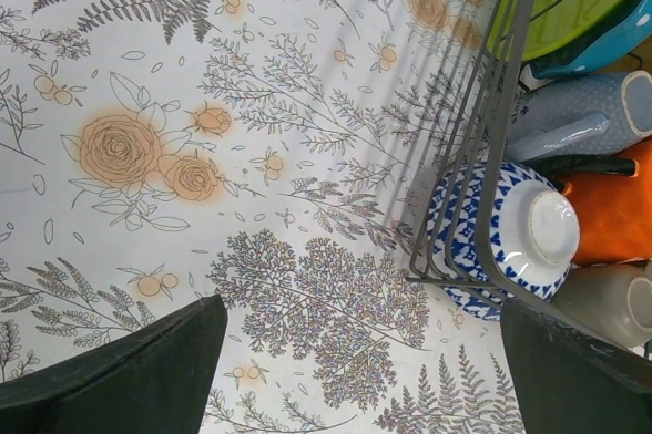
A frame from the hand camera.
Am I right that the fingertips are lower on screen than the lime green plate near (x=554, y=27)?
Yes.
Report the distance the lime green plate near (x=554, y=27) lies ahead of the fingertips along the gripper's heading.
The gripper's remaining advance to be level with the lime green plate is 0.246 m.
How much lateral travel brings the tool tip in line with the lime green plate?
The lateral move that lines the hand up with the lime green plate is 0.133 m right.
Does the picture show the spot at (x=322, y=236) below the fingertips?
No.
